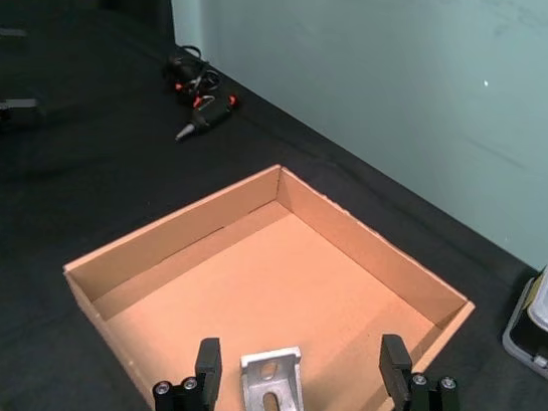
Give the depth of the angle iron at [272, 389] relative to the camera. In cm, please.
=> 24.1 centimetres.
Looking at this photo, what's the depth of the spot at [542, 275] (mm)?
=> 303 millimetres.
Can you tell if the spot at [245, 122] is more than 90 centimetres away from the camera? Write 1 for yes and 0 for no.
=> 0
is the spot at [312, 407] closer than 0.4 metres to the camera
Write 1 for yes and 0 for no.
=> 1
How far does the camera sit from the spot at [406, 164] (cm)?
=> 74.8 centimetres.
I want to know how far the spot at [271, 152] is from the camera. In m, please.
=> 0.456 metres.
